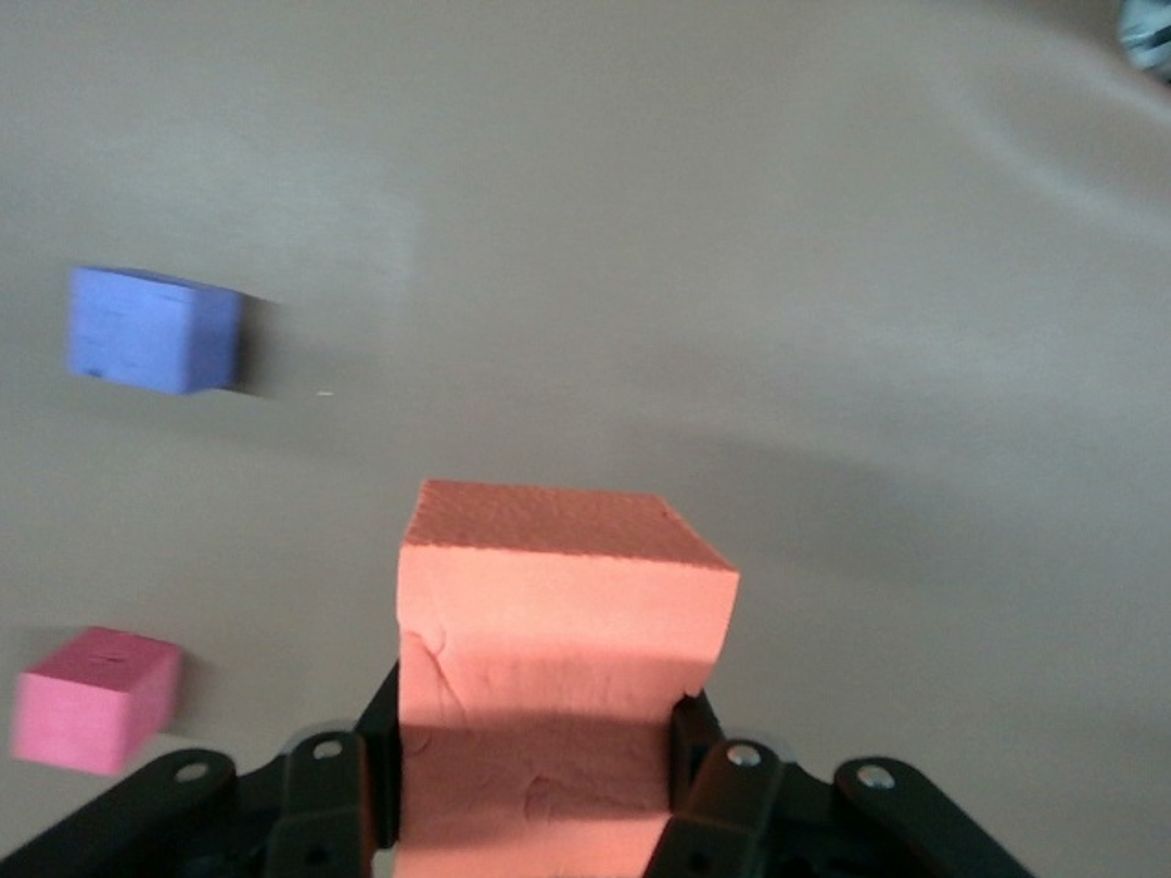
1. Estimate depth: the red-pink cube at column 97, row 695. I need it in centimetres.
Close to 42.0 centimetres.
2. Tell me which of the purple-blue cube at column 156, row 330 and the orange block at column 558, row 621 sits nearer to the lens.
The closer one is the orange block.
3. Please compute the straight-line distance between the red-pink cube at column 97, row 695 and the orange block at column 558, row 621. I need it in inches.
It comes to 17.0 inches.
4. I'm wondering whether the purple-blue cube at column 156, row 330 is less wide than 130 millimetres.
yes
